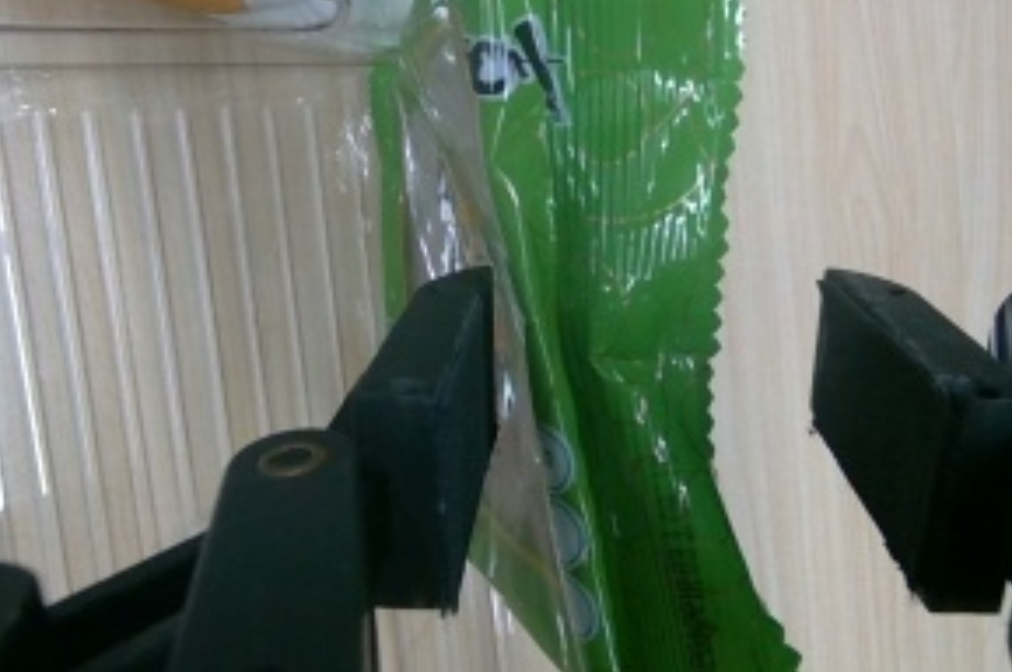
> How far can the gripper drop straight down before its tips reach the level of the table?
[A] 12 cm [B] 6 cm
[A] 12 cm
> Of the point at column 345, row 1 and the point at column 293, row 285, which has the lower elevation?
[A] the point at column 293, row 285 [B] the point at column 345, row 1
[A] the point at column 293, row 285
